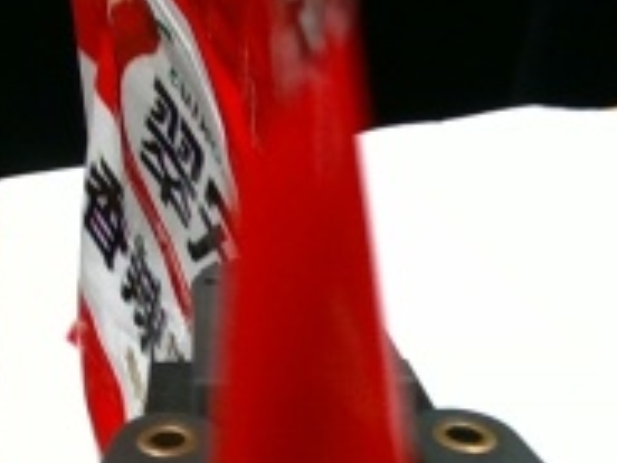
Question: What depth does the camera see the spot at pixel column 427, row 447 at? Spell it out.
Answer: seven centimetres

Question: What depth would a depth sensor at the camera report for the spot at pixel column 196, row 135? Spell it out.
Answer: thirteen centimetres

Question: Guess how far the spot at pixel column 544, row 310 is from the lens. Spell it out.
Answer: thirty-eight centimetres

Question: How far is the spot at pixel column 454, row 370 from where the picture was taken? Spell it out.
Answer: thirty-four centimetres

Question: If I'm looking through this camera, how far away is the spot at pixel column 387, row 149? Spell it out.
Answer: fifty-two centimetres

Question: What's the distance between the spot at pixel column 397, row 166 and the spot at pixel column 387, row 149? Spell it out.
Answer: two centimetres

Question: distance camera the spot at pixel column 397, row 166
Spell it out.
Answer: fifty centimetres

